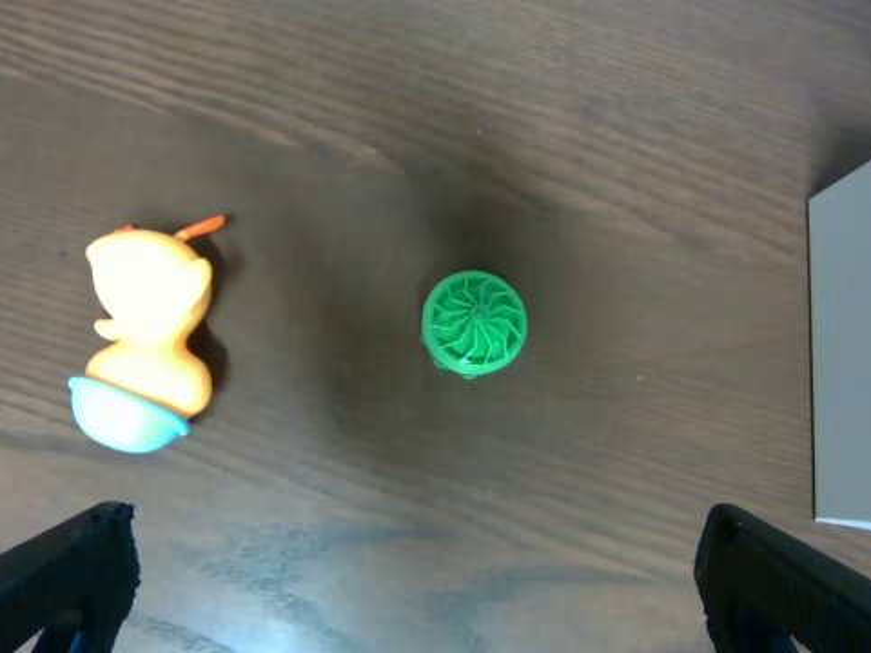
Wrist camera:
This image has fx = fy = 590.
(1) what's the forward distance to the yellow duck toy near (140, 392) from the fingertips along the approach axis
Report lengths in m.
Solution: 0.142
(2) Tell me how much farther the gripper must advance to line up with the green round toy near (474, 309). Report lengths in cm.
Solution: 19.0
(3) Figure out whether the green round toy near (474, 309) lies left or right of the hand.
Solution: right
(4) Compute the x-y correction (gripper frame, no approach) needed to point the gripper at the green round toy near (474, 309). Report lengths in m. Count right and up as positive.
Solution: (0.032, -0.046)
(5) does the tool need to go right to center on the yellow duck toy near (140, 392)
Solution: no
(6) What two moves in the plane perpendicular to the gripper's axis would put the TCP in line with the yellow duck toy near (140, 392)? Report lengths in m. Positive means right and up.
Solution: (-0.114, -0.063)
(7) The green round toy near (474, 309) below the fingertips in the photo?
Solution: no
